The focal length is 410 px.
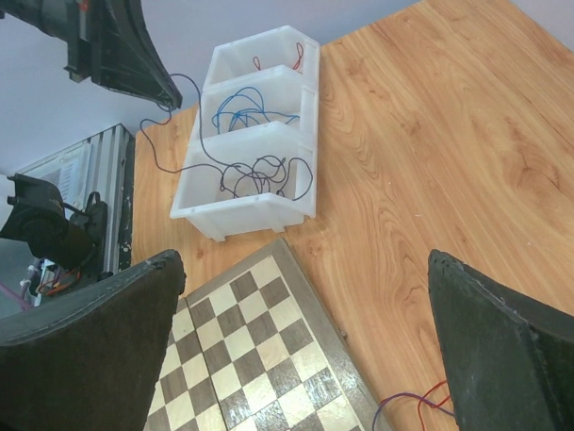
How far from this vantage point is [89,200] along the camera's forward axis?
0.73m

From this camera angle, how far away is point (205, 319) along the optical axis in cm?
49.1

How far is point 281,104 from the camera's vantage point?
2.148ft

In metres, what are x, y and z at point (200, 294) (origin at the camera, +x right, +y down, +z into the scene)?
(-0.107, 0.099, 0.514)

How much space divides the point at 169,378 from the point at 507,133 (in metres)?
0.51

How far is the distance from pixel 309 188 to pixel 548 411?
1.521 ft

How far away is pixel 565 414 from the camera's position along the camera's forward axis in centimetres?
6.2

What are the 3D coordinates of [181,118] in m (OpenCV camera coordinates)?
(-0.200, -0.186, 0.787)

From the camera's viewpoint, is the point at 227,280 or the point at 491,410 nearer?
the point at 491,410

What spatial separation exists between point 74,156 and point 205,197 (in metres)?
0.42

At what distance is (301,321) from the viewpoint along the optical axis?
444 millimetres

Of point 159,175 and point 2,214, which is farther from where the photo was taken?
point 159,175

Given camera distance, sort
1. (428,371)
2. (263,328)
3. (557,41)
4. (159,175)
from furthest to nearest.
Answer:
(159,175) > (557,41) > (263,328) > (428,371)

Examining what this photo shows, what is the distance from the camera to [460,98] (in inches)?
22.02

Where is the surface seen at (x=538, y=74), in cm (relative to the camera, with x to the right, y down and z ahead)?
(34.9, -19.6, 53.1)

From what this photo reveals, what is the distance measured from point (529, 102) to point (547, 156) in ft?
0.31

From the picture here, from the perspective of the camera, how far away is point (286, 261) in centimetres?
49.4

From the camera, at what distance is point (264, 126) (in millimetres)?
556

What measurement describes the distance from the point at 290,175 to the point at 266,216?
8.6cm

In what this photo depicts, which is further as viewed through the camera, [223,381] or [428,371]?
[223,381]

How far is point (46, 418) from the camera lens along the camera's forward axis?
79 millimetres

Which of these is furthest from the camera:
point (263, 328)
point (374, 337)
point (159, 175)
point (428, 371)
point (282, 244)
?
point (159, 175)

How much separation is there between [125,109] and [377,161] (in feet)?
1.78
